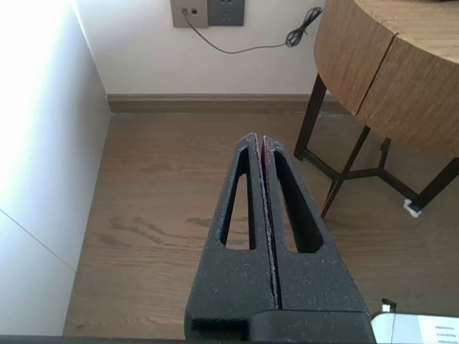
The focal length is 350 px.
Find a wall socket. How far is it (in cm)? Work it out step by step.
Position in the image: (185, 0)
Endpoints: (171, 10), (207, 10)
Size in pixels = 207 − 171 = 36 px
Physical size ≈ 8.4 cm
Distance = focal length × physical size / size in pixels = 350 × 8.4 / 36 = 81.7 cm
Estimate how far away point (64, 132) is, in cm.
76.8
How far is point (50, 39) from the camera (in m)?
0.695
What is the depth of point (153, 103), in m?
1.084
